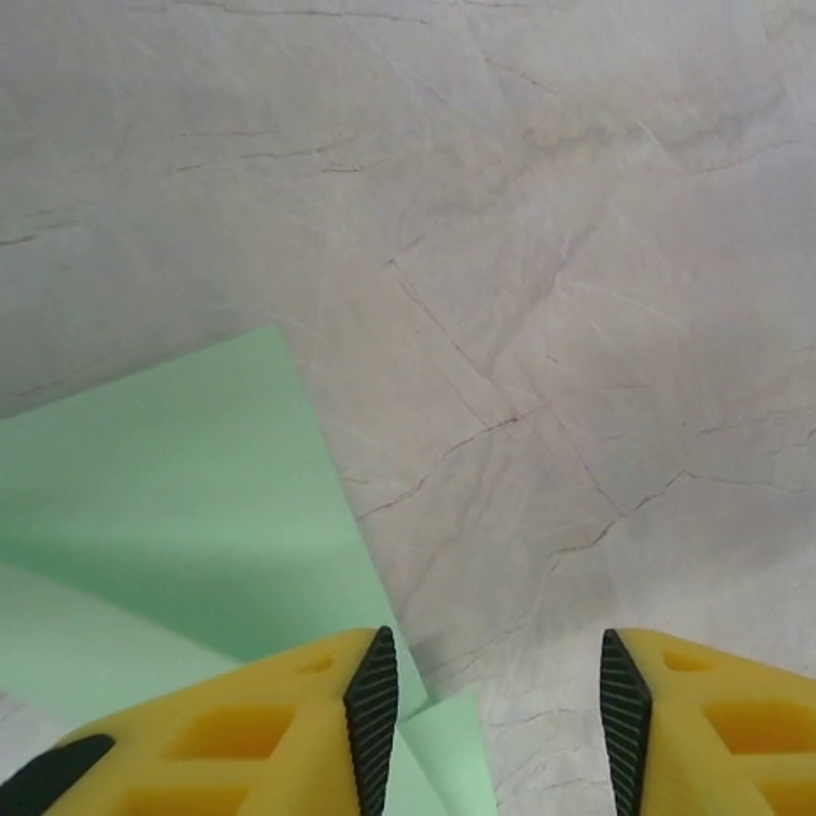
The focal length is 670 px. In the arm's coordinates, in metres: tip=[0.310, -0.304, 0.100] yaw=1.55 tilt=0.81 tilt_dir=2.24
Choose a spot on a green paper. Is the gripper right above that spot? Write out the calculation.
Green paper: pixel (442, 735)
Going straight down, the gripper lands at: (279, 568)
Error right in the image ≈ 0.047 m
Error up in the image ≈ -0.052 m
Image right, in the arm's axes = (cos(yaw), sin(yaw)) = (cos(1.55), sin(1.55)) = (0.021, 1.000)
Image up, in the arm's axes = (-sin(yaw), cos(yaw)) = (-1.000, 0.021)
Move = error right · image right + error up · image up = 0.047 · (0.021, 1.000) + (-0.052) · (-1.000, 0.021) = (0.053, 0.046) m
Target = tip + move = (0.310, -0.304) + (0.053, 0.046) = (0.363, -0.258) m
Distance to move = √(0.053² + 0.046²) = 0.070 m
Lined up (within 0.02 m)? 0.070 ≥ 0.02, so no
